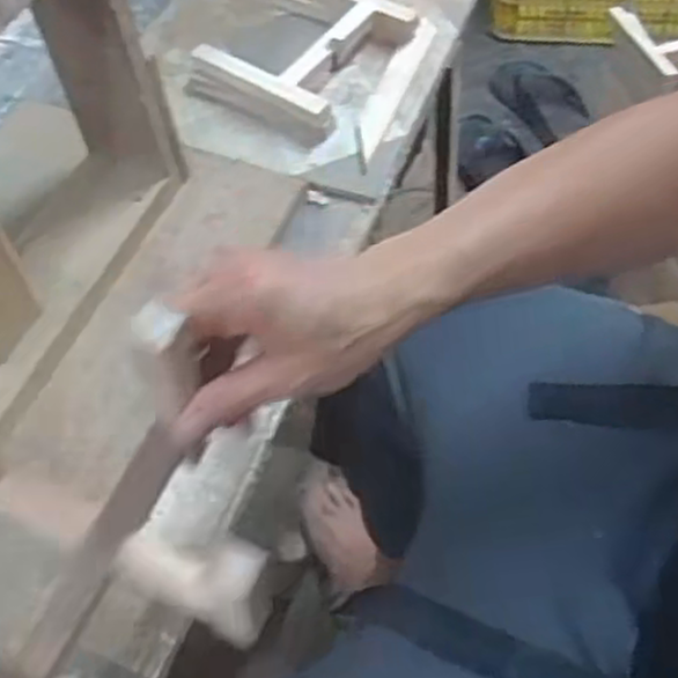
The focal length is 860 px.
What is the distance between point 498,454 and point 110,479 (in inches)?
10.62

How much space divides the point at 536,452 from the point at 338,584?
53.3 centimetres

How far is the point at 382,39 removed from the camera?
80.9cm

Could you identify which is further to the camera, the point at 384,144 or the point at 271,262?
the point at 384,144

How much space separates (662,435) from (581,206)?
0.710 feet

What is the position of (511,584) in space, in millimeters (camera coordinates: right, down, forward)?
(110, 156, 582)

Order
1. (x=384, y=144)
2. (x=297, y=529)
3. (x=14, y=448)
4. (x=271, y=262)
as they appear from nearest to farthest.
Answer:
(x=271, y=262) < (x=14, y=448) < (x=384, y=144) < (x=297, y=529)

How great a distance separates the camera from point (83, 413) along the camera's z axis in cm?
61.8

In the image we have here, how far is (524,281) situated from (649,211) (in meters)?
0.076

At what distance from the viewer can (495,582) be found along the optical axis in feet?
1.918

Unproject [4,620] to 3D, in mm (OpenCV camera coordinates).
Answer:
(-207, 172, 543)

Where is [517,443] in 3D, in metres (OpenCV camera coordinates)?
(0.125, 0.072, 0.630)

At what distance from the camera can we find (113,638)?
548 mm

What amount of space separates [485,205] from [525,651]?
0.277 metres

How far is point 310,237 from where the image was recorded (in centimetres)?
71.3

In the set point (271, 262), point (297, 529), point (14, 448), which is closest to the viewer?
point (271, 262)

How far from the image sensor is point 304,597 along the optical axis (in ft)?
3.581

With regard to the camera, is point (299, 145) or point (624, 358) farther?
point (299, 145)

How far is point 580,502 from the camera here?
0.603 metres

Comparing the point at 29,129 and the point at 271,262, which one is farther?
the point at 29,129

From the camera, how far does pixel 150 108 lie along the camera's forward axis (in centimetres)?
65.9

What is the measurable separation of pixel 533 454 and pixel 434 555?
3.97 inches

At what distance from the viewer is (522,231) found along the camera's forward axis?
467mm
